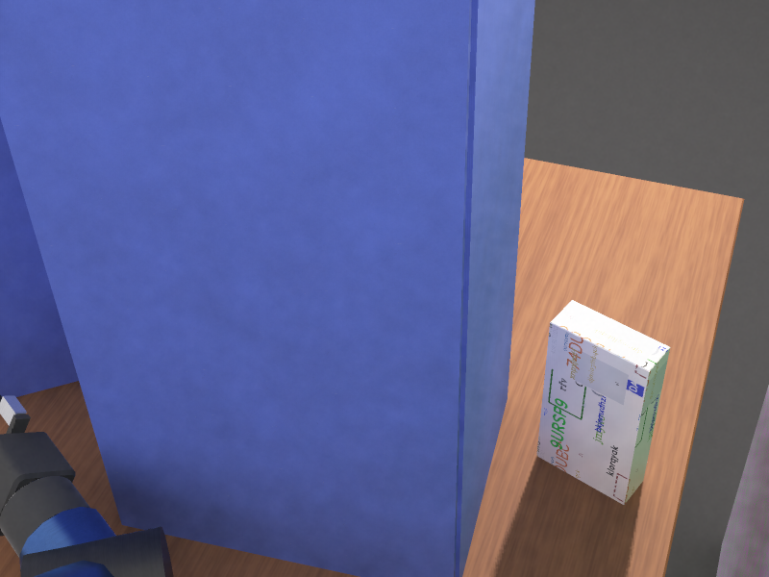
**Question:** Does the surface at x=329, y=73 or the box located at x=600, y=400 sit farther from the camera?
**Answer:** The box located at x=600, y=400.

**Question:** How far does the camera sit from the surface at x=615, y=37?
**Answer:** 296.9 centimeters.

**Question:** What's the depth of the surface at x=708, y=95 in this frame?
**Answer:** 276.2 centimeters.

